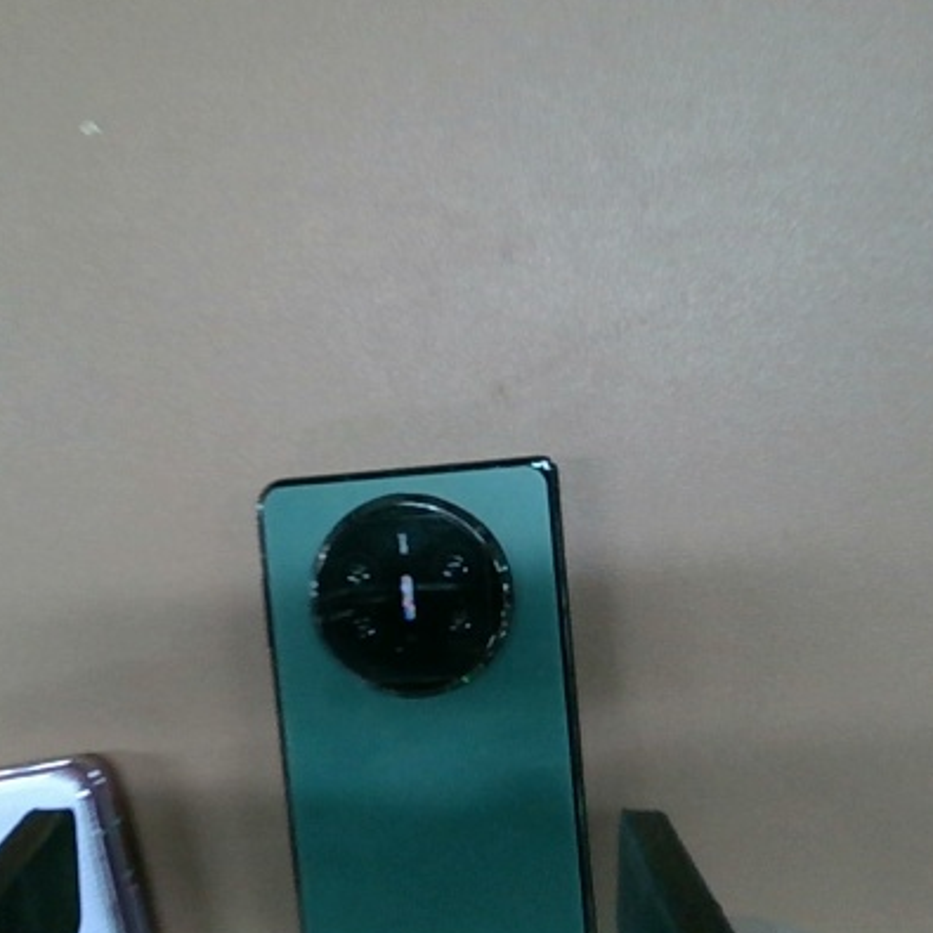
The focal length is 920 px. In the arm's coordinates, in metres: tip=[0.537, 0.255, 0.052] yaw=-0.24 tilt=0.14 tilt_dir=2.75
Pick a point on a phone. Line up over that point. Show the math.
Phone: at (412, 582)
Spot straight below the gripper: (393, 736)
Error right in the image ≈ 0.005 m
Error up in the image ≈ 0.037 m
Image right, in the arm's axes = (cos(yaw), sin(yaw)) = (cos(-0.24), sin(-0.24)) = (0.971, -0.238)
Image up, in the arm's axes = (-sin(yaw), cos(yaw)) = (0.238, 0.971)
Move = error right × image right + error up × image up = 0.005 × (0.971, -0.238) + 0.037 × (0.238, 0.971) = (0.014, 0.035) m
New position = tip + move = (0.537, 0.255) + (0.014, 0.035) = (0.551, 0.290) m
Length of the move = √(0.014² + 0.035²) = 0.038 m
Lined up before moving (within 0.02 m)? 0.038 ≥ 0.02, so no
